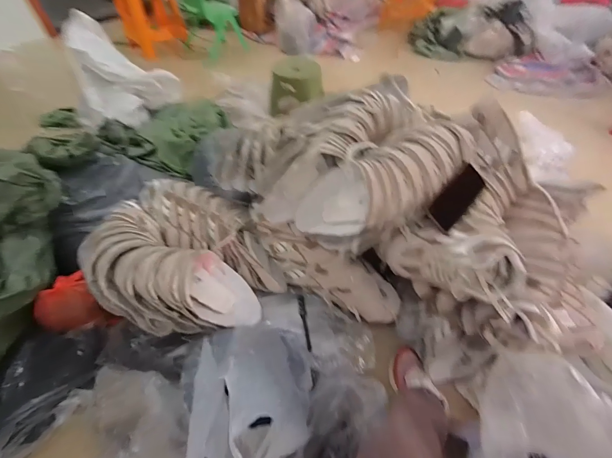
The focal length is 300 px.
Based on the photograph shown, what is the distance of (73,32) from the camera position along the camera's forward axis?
56.34 inches

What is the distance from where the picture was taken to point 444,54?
2126mm

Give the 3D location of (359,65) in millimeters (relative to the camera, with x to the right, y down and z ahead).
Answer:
(382, -1182, 2169)

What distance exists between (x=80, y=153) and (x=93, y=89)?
0.584 meters

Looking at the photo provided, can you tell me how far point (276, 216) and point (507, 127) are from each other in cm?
55.7

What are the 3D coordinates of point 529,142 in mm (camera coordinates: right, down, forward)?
(887, -346, 1197)

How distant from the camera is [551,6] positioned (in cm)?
195.8

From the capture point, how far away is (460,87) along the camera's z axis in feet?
6.350

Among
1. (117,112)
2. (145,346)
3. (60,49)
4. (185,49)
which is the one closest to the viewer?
(145,346)

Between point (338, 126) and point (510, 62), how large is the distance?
7.051 feet

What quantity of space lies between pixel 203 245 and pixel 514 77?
2.431m

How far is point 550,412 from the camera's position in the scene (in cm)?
48.0

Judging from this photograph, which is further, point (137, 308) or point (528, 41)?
point (528, 41)

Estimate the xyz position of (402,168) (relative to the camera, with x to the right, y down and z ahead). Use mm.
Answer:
(197, -123, 612)

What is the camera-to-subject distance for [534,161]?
1245 mm

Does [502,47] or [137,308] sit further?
[502,47]

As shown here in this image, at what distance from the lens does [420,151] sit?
2.046 ft

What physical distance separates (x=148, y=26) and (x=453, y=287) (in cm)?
270.5

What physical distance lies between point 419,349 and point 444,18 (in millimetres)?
2352

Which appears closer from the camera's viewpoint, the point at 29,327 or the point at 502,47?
the point at 29,327

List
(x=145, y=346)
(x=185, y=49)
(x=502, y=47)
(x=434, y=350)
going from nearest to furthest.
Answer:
(x=434, y=350) → (x=145, y=346) → (x=502, y=47) → (x=185, y=49)

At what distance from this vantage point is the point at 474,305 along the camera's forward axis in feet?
2.169

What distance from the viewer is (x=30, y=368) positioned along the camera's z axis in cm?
82.7
